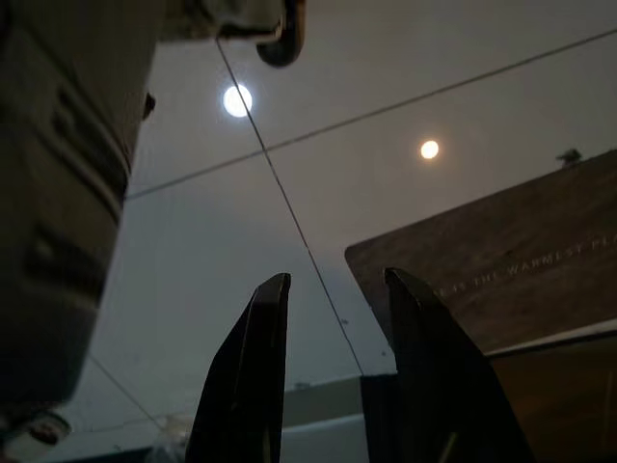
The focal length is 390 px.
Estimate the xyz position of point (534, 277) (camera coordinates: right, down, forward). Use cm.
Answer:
(41.4, 9.7, 71.3)

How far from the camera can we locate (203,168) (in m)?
0.618

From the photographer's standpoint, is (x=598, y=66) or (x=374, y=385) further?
(x=374, y=385)

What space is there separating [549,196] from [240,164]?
495 millimetres

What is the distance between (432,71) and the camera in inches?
20.73

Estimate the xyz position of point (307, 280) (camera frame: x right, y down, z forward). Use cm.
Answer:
(-0.3, 10.5, 73.3)

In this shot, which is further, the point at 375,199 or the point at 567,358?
the point at 567,358

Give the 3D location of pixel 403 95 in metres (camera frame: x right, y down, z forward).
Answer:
(0.133, -0.179, 0.546)

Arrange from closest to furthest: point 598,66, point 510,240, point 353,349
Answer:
point 598,66 → point 510,240 → point 353,349

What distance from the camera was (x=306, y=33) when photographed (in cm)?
50.4

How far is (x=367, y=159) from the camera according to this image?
0.599m

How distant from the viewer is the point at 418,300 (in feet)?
0.293

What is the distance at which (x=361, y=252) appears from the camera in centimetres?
69.5

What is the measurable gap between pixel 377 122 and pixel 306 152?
0.374ft

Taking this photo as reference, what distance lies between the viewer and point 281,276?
104mm

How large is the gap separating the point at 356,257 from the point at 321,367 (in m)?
0.307

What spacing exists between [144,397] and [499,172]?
901 millimetres

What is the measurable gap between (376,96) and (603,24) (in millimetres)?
288

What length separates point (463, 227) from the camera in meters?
0.659

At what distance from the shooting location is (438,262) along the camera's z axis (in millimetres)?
699

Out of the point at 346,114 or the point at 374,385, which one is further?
the point at 374,385

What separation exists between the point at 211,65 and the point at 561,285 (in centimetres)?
71.5

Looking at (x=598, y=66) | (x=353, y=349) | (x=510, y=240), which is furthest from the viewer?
(x=353, y=349)
